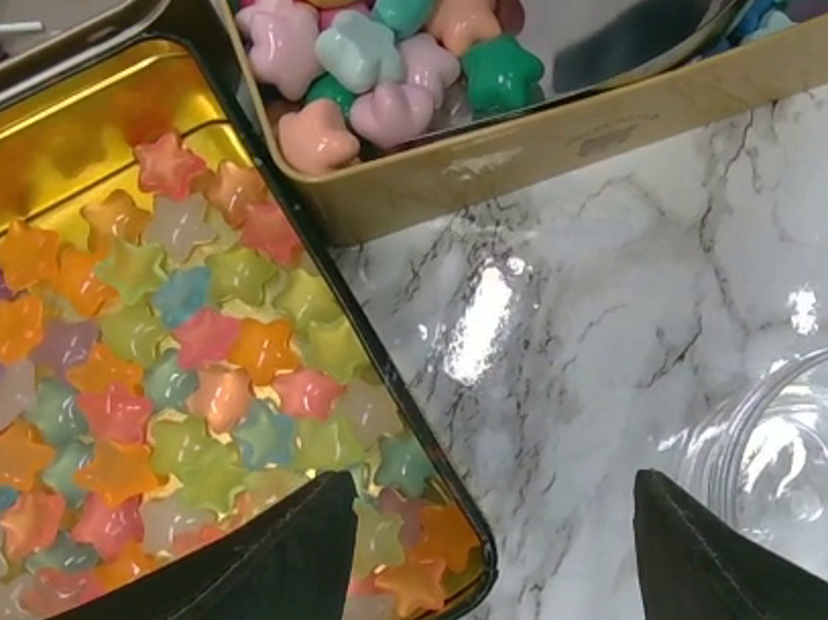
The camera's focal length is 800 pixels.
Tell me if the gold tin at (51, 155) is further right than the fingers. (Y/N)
N
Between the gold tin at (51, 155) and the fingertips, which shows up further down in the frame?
the fingertips
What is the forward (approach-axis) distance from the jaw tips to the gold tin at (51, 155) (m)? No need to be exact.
0.12
